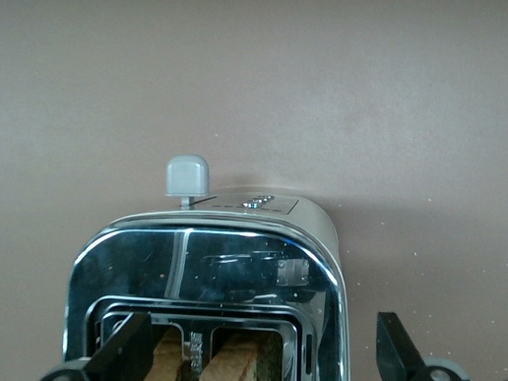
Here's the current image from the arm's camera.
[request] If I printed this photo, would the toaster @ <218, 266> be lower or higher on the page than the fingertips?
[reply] higher
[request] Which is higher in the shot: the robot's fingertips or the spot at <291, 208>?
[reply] the spot at <291, 208>
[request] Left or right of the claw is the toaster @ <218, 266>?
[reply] left
